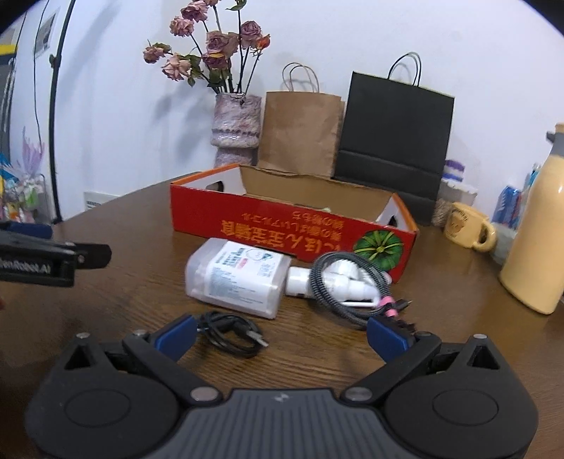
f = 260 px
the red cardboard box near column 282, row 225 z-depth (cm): 30.9
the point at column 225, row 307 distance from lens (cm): 22.3
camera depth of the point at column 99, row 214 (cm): 39.2
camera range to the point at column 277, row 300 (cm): 20.9
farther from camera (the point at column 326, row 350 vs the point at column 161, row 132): point at column 161, row 132
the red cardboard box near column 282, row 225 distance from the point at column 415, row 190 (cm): 39.8
